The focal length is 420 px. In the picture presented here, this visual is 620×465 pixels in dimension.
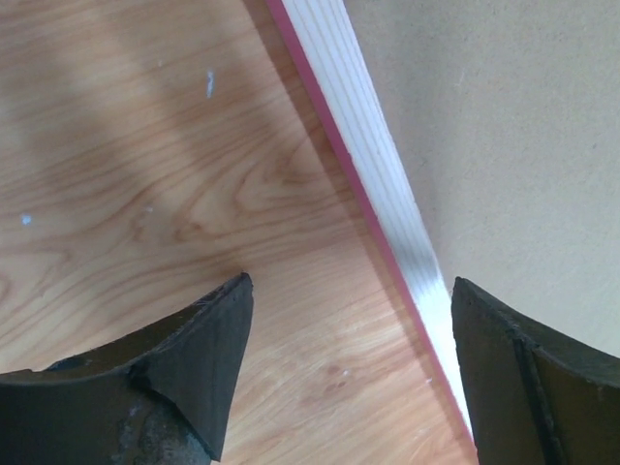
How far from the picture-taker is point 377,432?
218 millimetres

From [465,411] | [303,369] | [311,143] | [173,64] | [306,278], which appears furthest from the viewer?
[465,411]

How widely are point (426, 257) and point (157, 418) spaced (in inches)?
4.78

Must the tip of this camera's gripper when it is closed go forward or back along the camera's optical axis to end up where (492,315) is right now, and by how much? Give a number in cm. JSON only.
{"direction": "back", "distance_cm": 4.6}

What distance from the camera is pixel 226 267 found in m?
0.150

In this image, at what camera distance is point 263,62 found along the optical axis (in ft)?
0.408

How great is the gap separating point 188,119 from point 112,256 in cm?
4.9

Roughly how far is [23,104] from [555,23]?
0.169m

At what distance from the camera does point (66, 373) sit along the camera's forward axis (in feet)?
0.231

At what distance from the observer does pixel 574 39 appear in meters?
0.147

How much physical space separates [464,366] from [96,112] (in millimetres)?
129

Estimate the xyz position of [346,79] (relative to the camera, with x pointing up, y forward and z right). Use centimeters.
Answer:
(4.7, 12.9, 1.1)

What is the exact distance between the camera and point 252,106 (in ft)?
0.423

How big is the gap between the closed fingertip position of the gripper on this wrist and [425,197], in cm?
4.6

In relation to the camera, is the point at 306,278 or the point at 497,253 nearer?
the point at 306,278

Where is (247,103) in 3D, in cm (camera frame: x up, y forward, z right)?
(3.9, 12.8, -1.8)

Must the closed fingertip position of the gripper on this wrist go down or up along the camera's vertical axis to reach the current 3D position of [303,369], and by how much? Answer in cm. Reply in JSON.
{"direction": "down", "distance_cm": 4.1}

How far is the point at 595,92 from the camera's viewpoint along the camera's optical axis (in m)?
0.161

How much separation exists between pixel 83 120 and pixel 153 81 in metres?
0.021

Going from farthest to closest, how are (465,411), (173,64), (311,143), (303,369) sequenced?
(465,411) → (303,369) → (311,143) → (173,64)

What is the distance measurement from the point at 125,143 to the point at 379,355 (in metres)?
0.136

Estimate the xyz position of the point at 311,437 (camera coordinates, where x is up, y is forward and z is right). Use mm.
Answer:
(-100, 204, 1)

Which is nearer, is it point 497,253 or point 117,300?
point 117,300

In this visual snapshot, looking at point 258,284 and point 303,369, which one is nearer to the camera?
point 258,284

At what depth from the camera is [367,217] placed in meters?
0.157

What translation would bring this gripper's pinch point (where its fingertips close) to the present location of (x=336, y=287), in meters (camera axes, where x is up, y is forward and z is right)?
(-0.003, 0.019, -0.004)

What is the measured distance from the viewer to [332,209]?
15.2 centimetres
